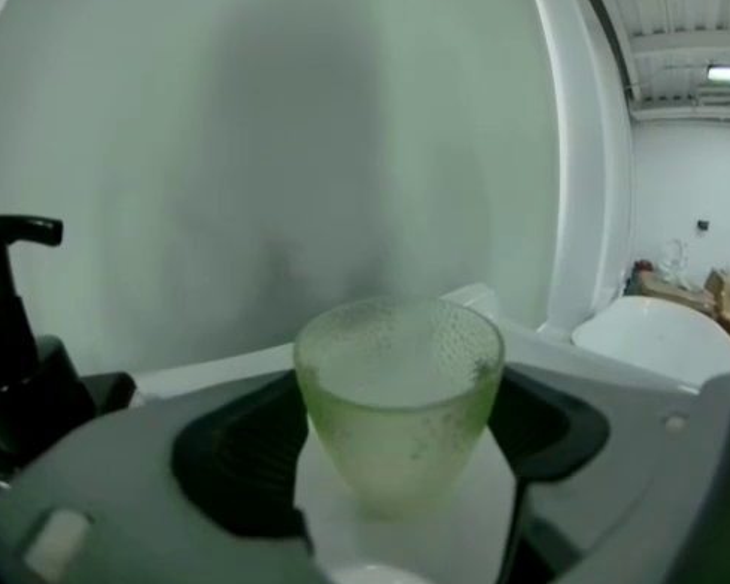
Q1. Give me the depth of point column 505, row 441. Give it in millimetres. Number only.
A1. 78

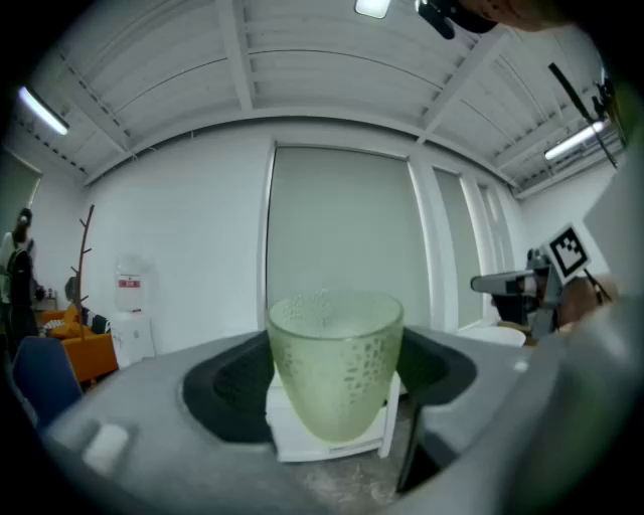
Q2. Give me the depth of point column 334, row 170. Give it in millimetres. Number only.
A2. 1512

